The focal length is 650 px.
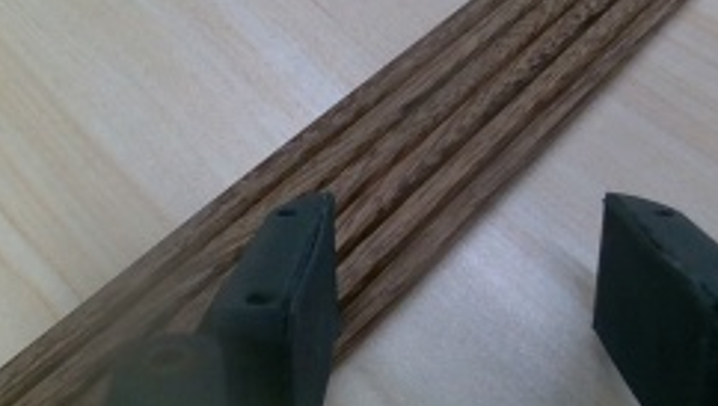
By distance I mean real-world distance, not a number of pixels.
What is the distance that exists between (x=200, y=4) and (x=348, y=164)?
60mm

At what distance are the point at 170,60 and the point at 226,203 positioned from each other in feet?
0.14

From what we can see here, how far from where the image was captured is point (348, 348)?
0.11 meters

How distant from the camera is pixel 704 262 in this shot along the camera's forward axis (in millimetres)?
70

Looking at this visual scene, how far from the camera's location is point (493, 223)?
0.12m

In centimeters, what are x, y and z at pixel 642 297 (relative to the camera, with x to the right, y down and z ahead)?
(3.5, 1.2, 7.8)

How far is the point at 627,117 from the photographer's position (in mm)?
126

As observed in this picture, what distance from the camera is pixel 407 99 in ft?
0.43

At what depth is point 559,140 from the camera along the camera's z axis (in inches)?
4.97

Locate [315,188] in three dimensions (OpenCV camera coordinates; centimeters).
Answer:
(-0.8, -0.3, 12.5)

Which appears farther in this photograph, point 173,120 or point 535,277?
point 173,120

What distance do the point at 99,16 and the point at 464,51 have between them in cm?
8.8

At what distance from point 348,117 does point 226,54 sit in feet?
0.12

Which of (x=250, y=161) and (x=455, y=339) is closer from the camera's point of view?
(x=455, y=339)

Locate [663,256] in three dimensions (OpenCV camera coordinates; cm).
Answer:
(3.6, 0.6, 7.3)

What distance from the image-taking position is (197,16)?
0.15 m

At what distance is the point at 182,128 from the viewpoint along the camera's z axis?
0.14 meters

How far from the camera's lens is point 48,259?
0.13 meters

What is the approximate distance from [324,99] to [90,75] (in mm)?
55

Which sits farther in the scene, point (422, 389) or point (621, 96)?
point (621, 96)

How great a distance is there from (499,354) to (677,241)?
43 millimetres
